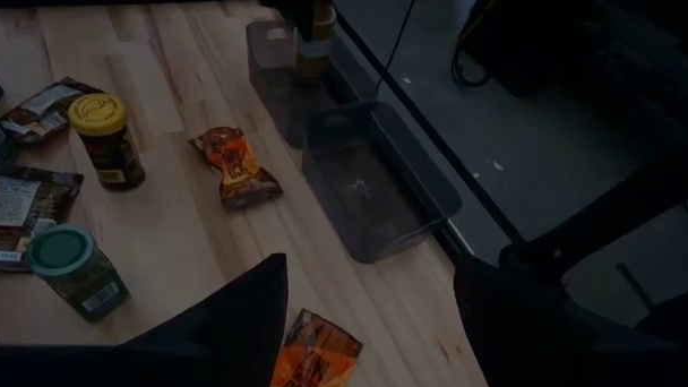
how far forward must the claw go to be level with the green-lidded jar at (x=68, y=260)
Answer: 14.7 centimeters.
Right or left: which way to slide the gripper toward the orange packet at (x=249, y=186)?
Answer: Left.
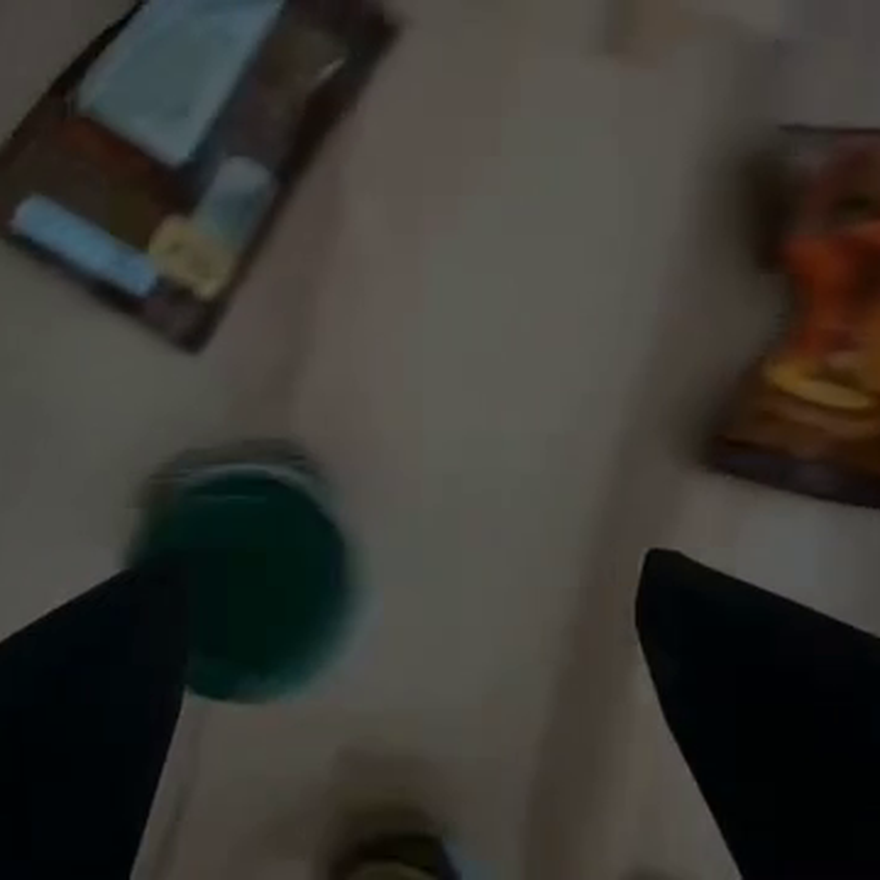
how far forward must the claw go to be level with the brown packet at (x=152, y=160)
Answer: 15.4 centimeters.
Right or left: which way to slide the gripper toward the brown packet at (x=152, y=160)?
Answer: Left.
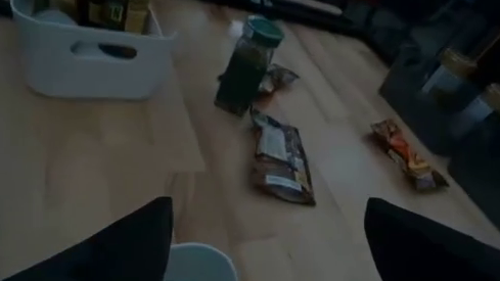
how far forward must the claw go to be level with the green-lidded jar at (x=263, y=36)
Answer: 26.9 centimeters.
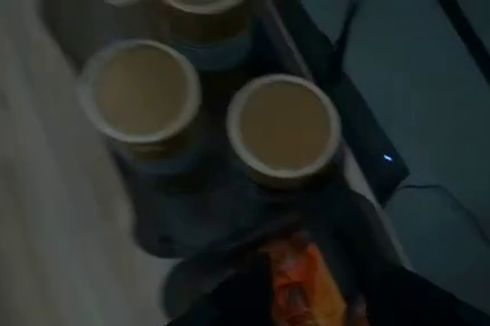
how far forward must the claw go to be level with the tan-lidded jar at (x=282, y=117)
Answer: 10.5 centimeters.
